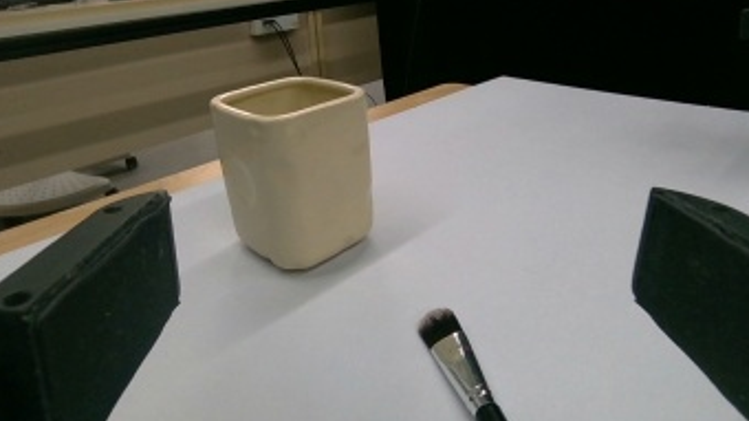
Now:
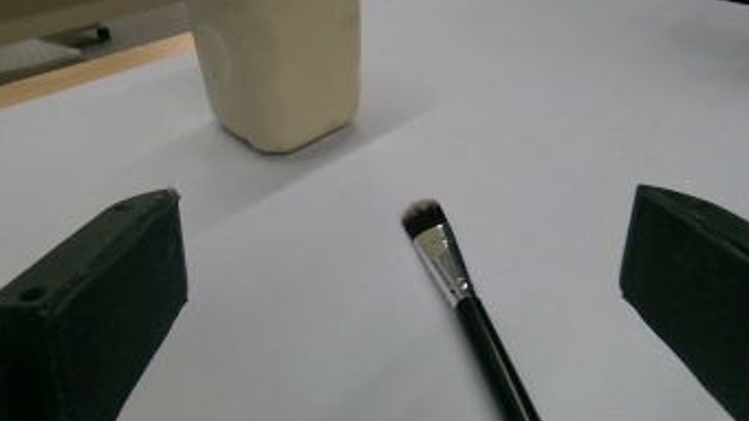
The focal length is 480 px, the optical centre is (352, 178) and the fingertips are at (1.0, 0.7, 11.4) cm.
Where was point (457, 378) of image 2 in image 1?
out of view
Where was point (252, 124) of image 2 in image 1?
[274, 244]
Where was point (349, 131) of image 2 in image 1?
[364, 246]
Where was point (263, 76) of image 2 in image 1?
[284, 200]
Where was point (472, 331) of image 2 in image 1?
out of view
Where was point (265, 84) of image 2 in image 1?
[286, 207]
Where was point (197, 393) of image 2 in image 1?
out of view
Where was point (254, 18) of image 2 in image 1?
[276, 151]
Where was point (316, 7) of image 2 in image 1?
[330, 138]
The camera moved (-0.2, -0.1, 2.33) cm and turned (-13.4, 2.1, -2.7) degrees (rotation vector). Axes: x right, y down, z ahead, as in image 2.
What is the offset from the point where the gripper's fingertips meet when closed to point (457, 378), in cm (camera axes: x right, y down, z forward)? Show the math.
In image 1: out of view, so can't triangulate
Depth by eye ≈ 18.3 cm
Right of the camera = (x − centre x) × depth ÷ focal length = (457 − 352) × 18.3 ÷ 480 = 4.0 cm
Down from the camera = (y − centre y) × depth ÷ focal length = (378 − 178) × 18.3 ÷ 480 = 7.6 cm
From the fingertips = (right, down, depth) − fingertips = (4.0, 7.6, 18.3) − (1.0, 0.7, 11.4) = (3.0, 6.9, 6.9) cm
Would closing now pinch that exact spot? no
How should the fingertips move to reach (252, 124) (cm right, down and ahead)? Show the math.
In image 1: (274, 244)
Lens distortion: small
Without the rotation = (274, 244) rotated by (13.4, -2.1, 2.7) degrees = (256, 127)
Disparity in x = 256 − 252 = 4 px, too small to triangulate
Depth by eye ≈ 28.2 cm
Right of the camera = (x − centre x) × depth ÷ focal length = (252 − 352) × 28.2 ÷ 480 = -5.9 cm
Down from the camera = (y − centre y) × depth ÷ focal length = (124 − 178) × 28.2 ÷ 480 = -3.2 cm
From the fingertips = (right, down, depth) − fingertips = (-5.9, -3.2, 28.2) − (1.0, 0.7, 11.4) = (-6.9, -3.9, 16.8) cm
Would closing now pinch that exact spot? no
